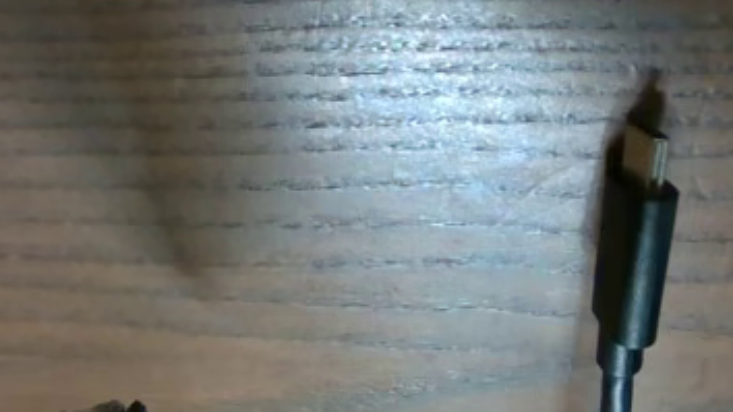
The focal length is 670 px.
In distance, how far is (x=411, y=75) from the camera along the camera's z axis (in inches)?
3.26

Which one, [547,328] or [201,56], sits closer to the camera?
[201,56]

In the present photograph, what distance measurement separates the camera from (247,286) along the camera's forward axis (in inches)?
4.45

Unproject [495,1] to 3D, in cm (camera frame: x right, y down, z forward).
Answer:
(1.5, -2.3, 7.5)

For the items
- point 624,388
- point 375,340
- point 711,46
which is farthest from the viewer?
point 375,340

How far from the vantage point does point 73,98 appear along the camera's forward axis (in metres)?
0.09

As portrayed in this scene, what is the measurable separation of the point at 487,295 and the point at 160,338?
0.06 m

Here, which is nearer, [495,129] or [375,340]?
[495,129]

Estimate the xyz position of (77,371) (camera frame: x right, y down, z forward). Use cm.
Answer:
(-5.5, 3.2, 13.6)

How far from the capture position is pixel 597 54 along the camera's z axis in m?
0.08

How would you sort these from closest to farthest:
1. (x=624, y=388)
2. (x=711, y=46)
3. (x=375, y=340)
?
1. (x=711, y=46)
2. (x=624, y=388)
3. (x=375, y=340)

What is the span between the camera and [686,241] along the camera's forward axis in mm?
95

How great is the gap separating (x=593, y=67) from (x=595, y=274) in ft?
0.10

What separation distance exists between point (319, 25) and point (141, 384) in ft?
0.29

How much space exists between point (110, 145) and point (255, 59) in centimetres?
2.7

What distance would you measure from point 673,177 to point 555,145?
0.02m

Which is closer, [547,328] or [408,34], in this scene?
[408,34]

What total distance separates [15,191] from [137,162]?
2.1 centimetres

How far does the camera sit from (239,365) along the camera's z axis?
12.9 cm

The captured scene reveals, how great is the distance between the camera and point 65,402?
0.475 ft

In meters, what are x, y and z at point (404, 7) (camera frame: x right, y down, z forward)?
(0.005, -0.023, 0.077)

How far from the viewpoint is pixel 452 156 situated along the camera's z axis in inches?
3.55

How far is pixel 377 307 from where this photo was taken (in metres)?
0.11
